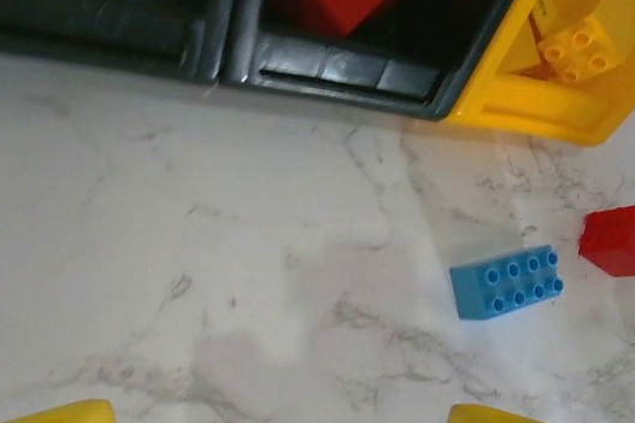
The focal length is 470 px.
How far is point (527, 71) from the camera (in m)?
0.271
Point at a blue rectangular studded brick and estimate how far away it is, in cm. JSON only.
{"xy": [501, 285], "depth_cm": 26.5}
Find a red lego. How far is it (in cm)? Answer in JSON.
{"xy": [622, 240], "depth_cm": 29.2}
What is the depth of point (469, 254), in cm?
28.3
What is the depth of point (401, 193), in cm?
26.7
